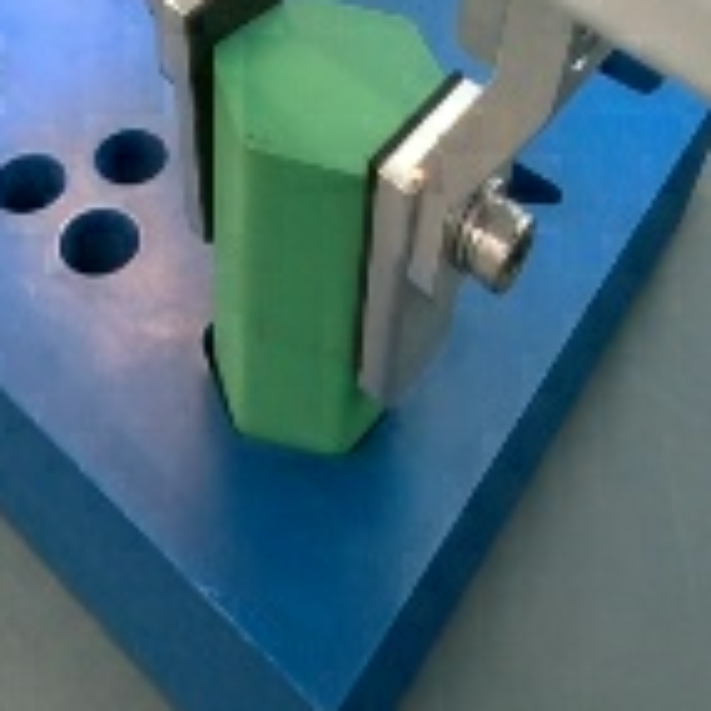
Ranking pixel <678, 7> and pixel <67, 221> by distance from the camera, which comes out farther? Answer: Pixel <67, 221> is more distant.
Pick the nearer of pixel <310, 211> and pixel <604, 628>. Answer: Going with pixel <310, 211>.
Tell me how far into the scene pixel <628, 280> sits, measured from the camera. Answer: The depth is 24.0 cm.
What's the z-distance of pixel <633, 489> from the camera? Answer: Around 22.5 cm.
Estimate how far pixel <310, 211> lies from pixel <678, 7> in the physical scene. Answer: Around 6.3 cm.
